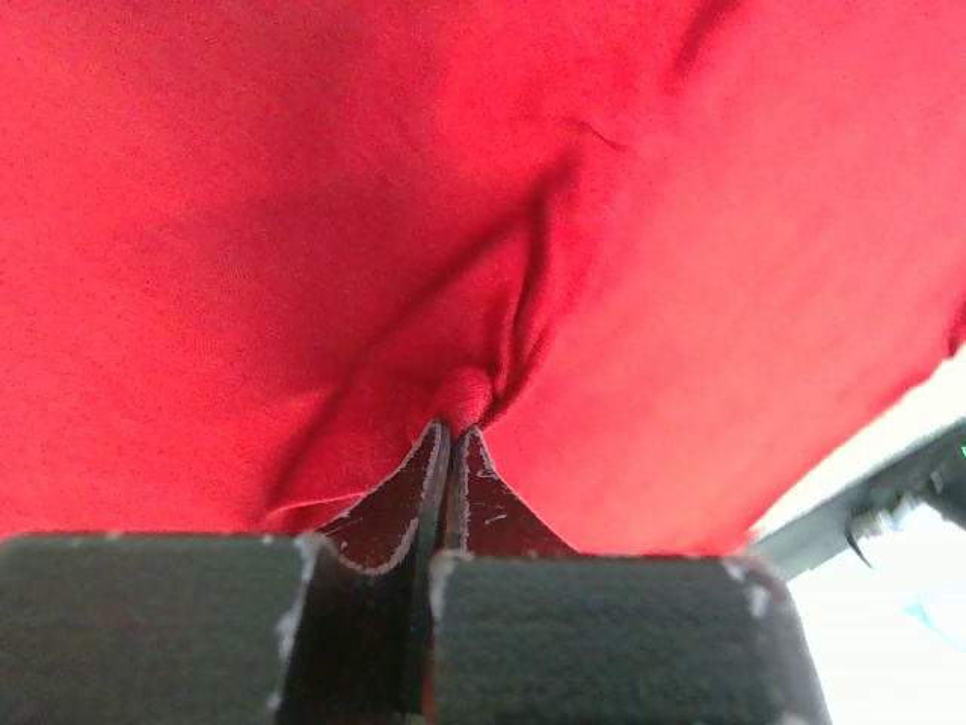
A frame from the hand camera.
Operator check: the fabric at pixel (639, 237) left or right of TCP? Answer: Right, that's it.
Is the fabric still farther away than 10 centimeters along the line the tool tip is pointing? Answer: no
